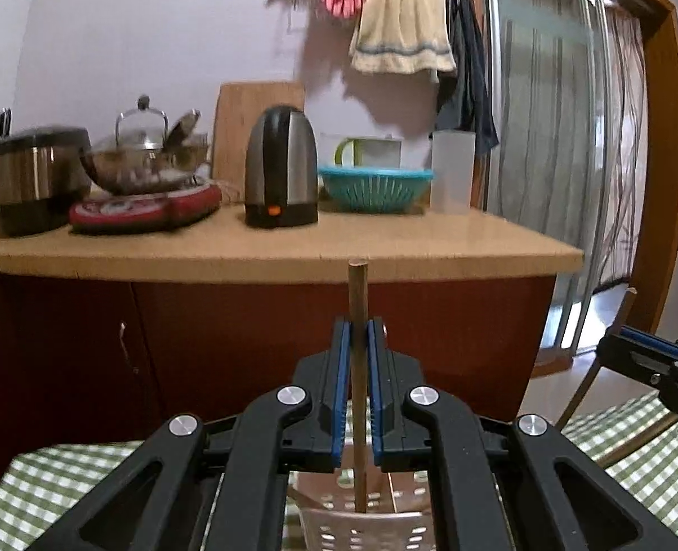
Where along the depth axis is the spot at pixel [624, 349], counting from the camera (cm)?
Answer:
12.6 centimetres
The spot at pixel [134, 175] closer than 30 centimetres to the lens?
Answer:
no
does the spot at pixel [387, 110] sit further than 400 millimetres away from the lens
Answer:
yes
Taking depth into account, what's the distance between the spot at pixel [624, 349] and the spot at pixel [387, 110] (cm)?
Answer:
98.0 centimetres
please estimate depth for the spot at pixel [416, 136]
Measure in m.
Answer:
0.979 metres
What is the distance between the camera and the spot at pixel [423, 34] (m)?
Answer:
0.781 metres
